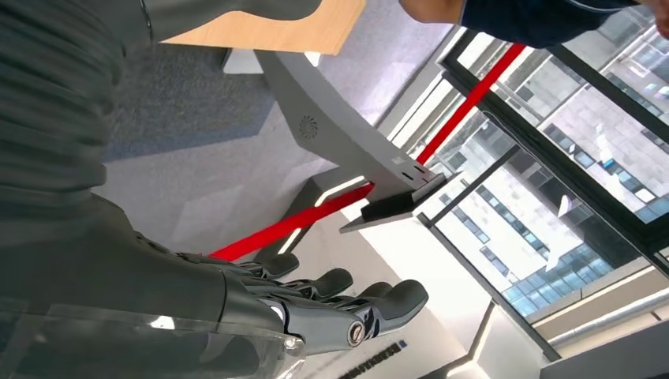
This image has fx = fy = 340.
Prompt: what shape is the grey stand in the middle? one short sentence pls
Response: It's a long, curved panel that bends along its length.

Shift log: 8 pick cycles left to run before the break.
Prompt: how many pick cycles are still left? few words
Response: 8 pick cycles

Prompt: What distance is there between the curved pale grey kiosk stand seen at (336, 134) and point (502, 106) in meters? No need to be exact.
Response: 3.0 m

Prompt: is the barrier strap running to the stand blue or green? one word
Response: Neither, red

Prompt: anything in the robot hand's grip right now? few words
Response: No, nothing visible in it

Prompt: Depth to the curved pale grey kiosk stand seen at (336, 134), please. In meters, please. No need to be exact.
Response: 1.4 m

